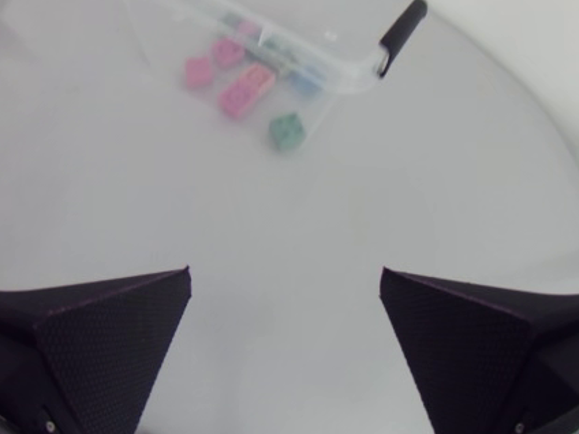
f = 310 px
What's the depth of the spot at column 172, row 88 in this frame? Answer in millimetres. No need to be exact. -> 340mm
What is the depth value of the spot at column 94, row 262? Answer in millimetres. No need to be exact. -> 273mm
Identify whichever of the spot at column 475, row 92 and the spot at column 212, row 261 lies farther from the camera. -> The spot at column 475, row 92
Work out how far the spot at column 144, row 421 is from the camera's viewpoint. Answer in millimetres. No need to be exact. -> 238mm
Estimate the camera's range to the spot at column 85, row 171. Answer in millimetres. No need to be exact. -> 294mm
